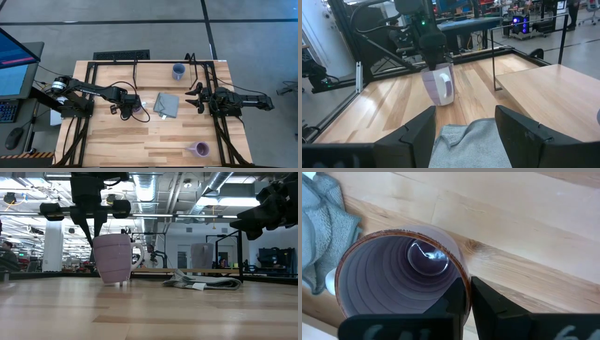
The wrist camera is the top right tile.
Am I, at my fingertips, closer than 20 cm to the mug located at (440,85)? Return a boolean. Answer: False
